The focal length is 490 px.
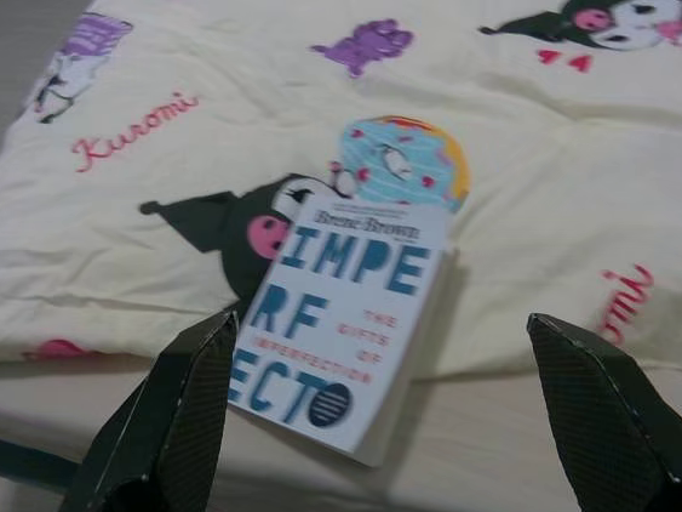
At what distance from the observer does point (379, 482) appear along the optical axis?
14.25 inches

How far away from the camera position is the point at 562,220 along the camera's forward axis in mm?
414

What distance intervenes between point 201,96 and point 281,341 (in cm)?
30.5

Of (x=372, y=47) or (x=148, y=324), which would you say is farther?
(x=372, y=47)

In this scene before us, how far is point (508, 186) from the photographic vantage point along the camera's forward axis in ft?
1.455

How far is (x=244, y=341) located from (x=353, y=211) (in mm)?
143

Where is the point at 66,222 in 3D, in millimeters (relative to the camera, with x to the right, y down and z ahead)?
(-246, -29, 448)

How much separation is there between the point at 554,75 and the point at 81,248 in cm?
48.5

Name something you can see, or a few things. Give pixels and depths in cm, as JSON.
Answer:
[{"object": "book", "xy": [341, 328], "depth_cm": 37.9}]

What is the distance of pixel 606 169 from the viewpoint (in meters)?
0.435

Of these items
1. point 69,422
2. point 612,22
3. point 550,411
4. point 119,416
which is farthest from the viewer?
point 612,22

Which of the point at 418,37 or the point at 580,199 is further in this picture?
the point at 418,37

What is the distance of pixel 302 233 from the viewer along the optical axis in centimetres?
43.9

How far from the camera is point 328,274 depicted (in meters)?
0.407

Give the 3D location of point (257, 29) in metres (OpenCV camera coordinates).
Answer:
(-0.101, -0.273, 0.611)

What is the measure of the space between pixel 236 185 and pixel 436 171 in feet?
0.610

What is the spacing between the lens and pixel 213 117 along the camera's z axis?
0.526 meters

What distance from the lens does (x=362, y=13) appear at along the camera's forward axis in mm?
612
